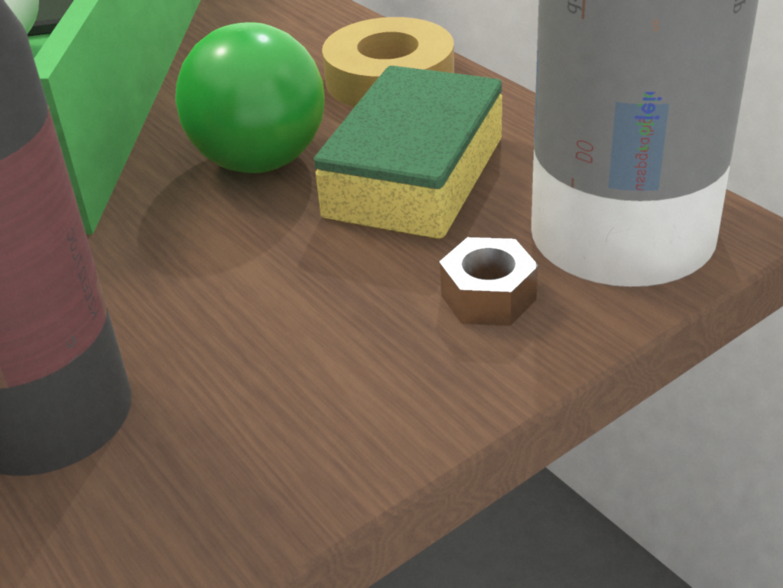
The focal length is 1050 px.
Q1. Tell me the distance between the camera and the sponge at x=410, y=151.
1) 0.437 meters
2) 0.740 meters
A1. 1) 0.437 meters

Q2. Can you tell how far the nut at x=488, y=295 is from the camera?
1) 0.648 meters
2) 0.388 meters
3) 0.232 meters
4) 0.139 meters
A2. 2) 0.388 meters

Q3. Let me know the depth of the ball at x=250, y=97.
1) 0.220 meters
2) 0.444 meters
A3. 2) 0.444 meters

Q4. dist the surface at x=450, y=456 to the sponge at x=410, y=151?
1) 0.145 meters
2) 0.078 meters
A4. 1) 0.145 meters

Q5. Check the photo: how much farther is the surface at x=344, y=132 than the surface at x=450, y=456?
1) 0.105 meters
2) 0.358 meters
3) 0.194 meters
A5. 1) 0.105 meters

